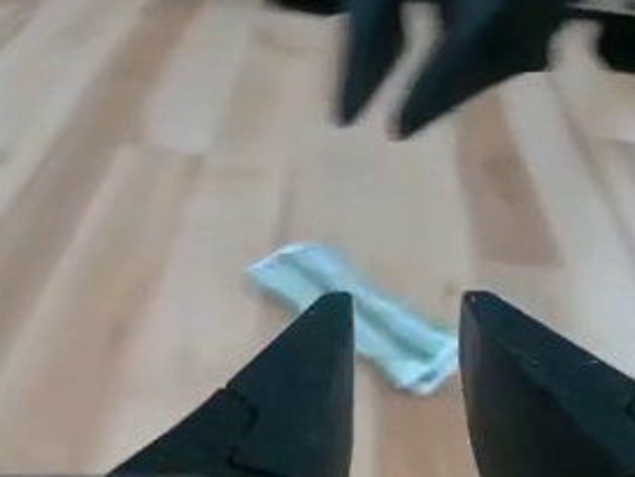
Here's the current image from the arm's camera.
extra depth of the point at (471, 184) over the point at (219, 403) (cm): 32
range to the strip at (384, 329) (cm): 29
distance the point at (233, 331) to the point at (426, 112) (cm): 11
